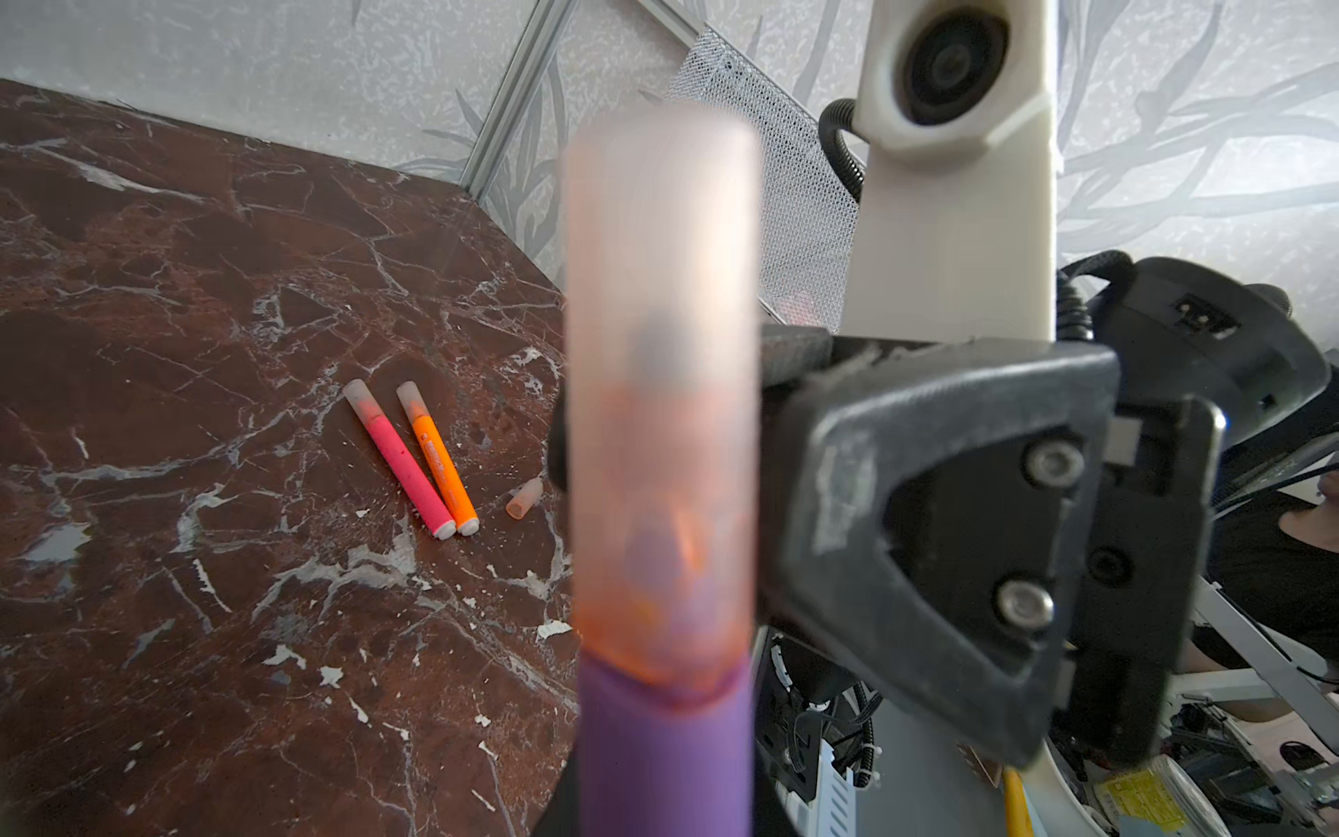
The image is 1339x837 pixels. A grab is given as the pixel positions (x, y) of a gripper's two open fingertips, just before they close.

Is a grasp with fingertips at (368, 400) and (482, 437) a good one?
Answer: No

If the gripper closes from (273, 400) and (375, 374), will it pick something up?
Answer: No

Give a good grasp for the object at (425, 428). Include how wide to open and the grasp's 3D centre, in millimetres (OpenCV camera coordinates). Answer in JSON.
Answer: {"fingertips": [[370, 470], [456, 460]], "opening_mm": 63, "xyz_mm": [-186, 34, 348]}

